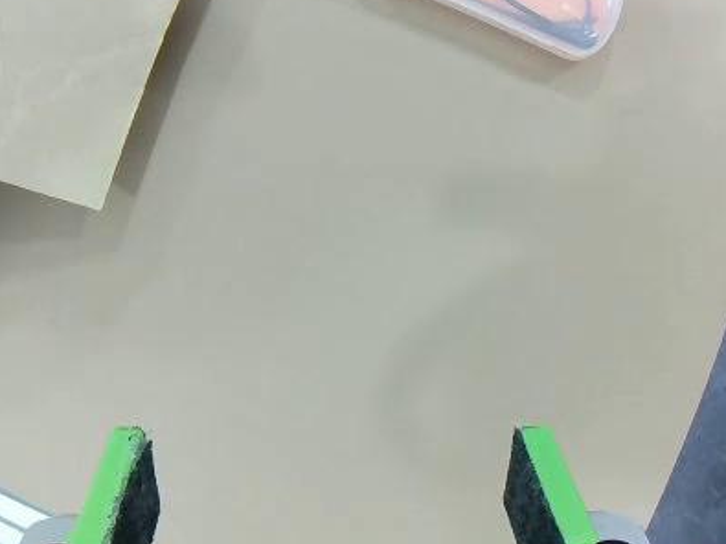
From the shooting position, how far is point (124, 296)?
0.377 metres

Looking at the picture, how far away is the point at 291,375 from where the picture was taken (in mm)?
380

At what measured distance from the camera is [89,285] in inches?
14.84

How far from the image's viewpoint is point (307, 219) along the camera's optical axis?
37.6 cm

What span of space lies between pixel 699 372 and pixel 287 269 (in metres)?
0.265

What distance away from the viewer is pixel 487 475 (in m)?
0.385

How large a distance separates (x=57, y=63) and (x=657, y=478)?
0.433 metres

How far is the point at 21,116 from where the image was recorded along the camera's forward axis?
311 mm

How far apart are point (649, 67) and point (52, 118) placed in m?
0.350

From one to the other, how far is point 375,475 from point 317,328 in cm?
9.5

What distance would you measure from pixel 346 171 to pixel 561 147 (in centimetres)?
12.8

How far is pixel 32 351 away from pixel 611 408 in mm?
361

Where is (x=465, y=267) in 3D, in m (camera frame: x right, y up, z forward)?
(0.059, 0.003, 0.378)

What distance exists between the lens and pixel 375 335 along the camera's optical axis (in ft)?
1.246

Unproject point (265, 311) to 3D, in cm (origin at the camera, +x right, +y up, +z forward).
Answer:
(-5.6, -2.3, 37.8)

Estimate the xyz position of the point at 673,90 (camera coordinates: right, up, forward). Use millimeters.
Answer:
(194, 114, 375)

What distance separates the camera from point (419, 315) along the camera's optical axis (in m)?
0.379

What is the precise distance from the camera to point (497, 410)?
0.383 metres
